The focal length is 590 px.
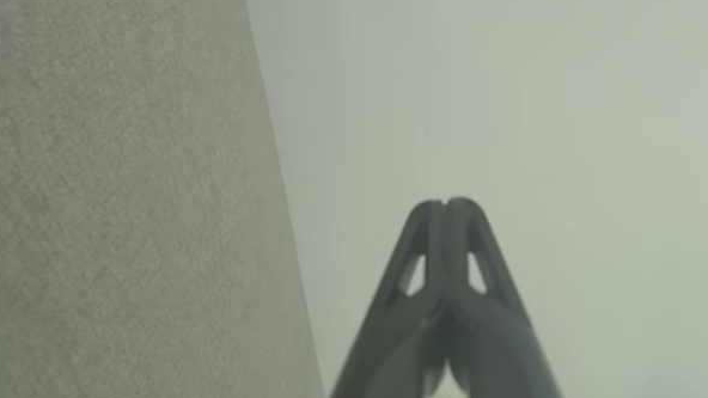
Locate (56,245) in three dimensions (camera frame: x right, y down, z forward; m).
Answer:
(-0.098, 0.015, 0.216)

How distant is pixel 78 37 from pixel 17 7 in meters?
0.028

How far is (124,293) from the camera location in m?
0.255

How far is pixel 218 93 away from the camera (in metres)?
0.340

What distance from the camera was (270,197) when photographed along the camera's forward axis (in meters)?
0.418

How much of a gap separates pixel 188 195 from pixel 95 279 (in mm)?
77

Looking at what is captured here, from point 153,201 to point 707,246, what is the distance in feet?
2.258

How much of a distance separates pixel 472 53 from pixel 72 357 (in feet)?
1.558

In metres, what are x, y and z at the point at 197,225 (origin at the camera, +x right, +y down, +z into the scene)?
(-0.077, 0.013, 0.316)

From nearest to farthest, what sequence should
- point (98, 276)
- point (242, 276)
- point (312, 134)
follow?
point (98, 276)
point (242, 276)
point (312, 134)

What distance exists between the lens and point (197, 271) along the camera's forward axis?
0.316 m

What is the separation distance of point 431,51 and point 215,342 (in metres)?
0.379

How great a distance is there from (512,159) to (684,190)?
0.218 metres

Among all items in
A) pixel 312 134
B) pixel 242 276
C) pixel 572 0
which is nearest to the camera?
pixel 242 276

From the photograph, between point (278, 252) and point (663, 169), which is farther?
point (663, 169)

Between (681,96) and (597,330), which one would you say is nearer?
(681,96)

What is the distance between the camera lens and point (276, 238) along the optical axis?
43.3cm

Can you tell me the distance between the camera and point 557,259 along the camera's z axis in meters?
0.741

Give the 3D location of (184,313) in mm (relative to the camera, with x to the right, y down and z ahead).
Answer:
(-80, 55, 302)

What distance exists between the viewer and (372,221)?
2.434ft

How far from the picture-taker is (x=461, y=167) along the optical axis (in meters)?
0.678

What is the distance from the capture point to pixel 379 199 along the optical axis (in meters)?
0.720

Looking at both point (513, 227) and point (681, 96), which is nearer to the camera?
point (681, 96)
